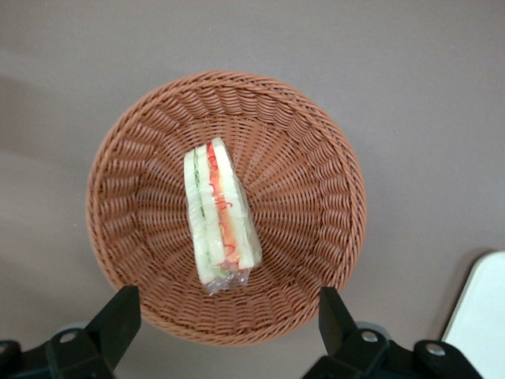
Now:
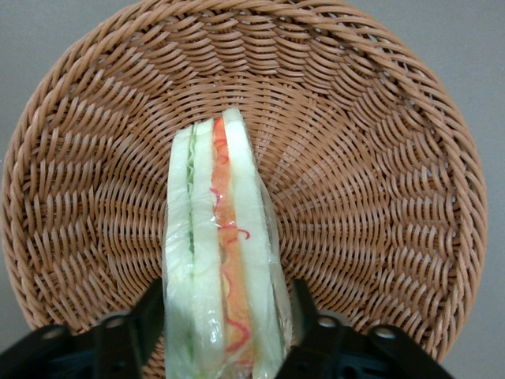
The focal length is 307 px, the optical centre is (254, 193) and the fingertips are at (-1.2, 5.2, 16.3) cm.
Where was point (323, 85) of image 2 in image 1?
[269, 118]
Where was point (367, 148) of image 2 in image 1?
[300, 152]
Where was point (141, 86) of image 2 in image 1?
[161, 129]
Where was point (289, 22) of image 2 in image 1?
[243, 89]
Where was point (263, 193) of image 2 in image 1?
[238, 184]
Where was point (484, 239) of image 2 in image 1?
[364, 198]
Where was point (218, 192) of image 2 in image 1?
[213, 185]
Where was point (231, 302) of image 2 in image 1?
[225, 236]
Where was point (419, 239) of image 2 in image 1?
[335, 203]
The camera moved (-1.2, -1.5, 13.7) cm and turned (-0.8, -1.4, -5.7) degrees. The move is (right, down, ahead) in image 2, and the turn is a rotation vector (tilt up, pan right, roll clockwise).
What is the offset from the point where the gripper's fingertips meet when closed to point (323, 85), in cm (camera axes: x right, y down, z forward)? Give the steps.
Match in image 1: (269, 118)
Lens distortion: small
Without the rotation = (269, 118) rotated by (0.8, 1.4, 5.7) degrees = (284, 116)
Shift in x = 284 - 323 = -39 px
Pixels from centre = 284 - 254 = 30 px
Depth = (focal length * move right - pixels from centre * move ahead) / shift = (307 * (-1.2) - 30 * 13.7) / (-39) = (-368.4 - 411) / (-39) = -779.4 / (-39) = 20.0 cm
Right of the camera = (x - centre x) * depth / focal length = (323 - 254) * 20.0 / 307 = 4.5 cm
Down from the camera = (y - centre y) * depth / focal length = (85 - 193) * 20.0 / 307 = -7.0 cm
From the fingertips = (right, down, depth) - fingertips = (4.5, -7.0, 20.0) - (-1.2, 5.2, 16.3) = (5.7, -12.2, 3.7) cm
If I closed now, would that point be between the fingertips? no
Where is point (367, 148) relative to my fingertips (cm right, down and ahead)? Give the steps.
Match in image 1: (300, 152)
Lens distortion: small
Without the rotation = (300, 152) rotated by (0.8, 1.4, 5.7) degrees = (312, 153)
Shift in x = 312 - 367 = -55 px
Pixels from centre = 312 - 254 = 58 px
Depth = (focal length * move right - pixels from centre * move ahead) / shift = (307 * (-1.2) - 58 * 13.7) / (-55) = (-368.4 - 794.6) / (-55) = -1163 / (-55) = 21.1 cm
Right of the camera = (x - centre x) * depth / focal length = (367 - 254) * 21.1 / 307 = 7.8 cm
Down from the camera = (y - centre y) * depth / focal length = (148 - 193) * 21.1 / 307 = -3.1 cm
From the fingertips = (right, down, depth) - fingertips = (7.8, -3.1, 21.1) - (-1.2, 5.2, 16.3) = (9.0, -8.3, 4.8) cm
If I closed now, would that point be between the fingertips? no
